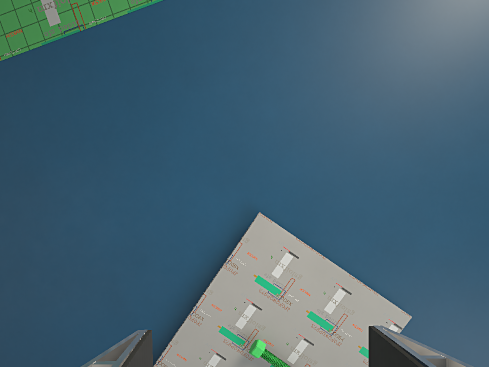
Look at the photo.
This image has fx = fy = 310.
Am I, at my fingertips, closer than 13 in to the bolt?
yep
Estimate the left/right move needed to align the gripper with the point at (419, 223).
About 5.8 in right, I think.
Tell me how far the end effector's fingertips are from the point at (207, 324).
roughly 6.1 in
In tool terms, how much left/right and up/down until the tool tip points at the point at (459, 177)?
7.0 in right and 3.2 in up, then it's aligned.
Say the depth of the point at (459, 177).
Roughly 10.2 in.
